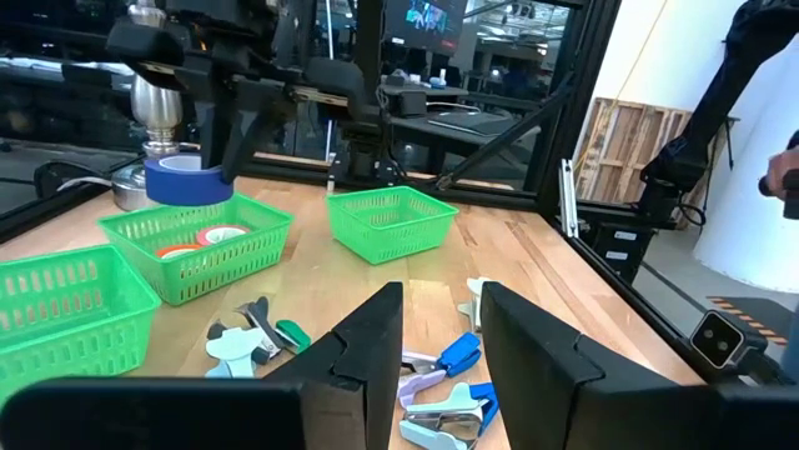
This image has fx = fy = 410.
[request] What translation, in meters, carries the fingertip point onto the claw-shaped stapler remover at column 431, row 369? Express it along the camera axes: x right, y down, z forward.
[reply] (0.013, 0.096, 0.222)
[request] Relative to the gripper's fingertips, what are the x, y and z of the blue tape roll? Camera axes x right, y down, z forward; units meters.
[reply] (-0.167, -0.050, 0.179)
